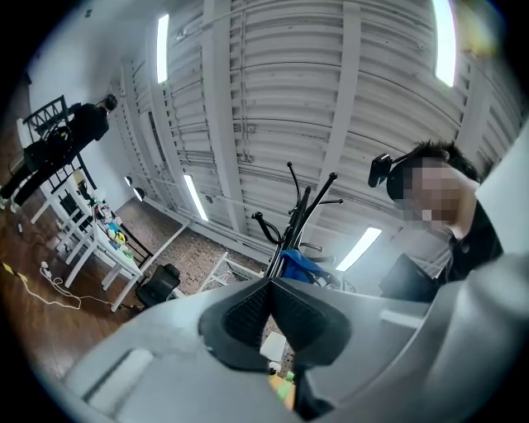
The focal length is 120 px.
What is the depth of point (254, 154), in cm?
193.5
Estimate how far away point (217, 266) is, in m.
2.288
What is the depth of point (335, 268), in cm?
258.5
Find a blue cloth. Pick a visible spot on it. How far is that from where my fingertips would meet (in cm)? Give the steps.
Where the fingertips would meet: pixel (279, 273), depth ≈ 11.0 cm
Blue cloth: pixel (298, 264), depth ≈ 27.9 cm
Ahead = object depth - fingertip depth = 27.9 - 11.0 = 16.9 cm
Right of the fingertips ≈ 5.8 cm
Down from the fingertips ≈ 6.0 cm
Total distance = √(ahead² + right² + down²) = √(16.9² + 5.8² + 6.0²) = 18.8 cm
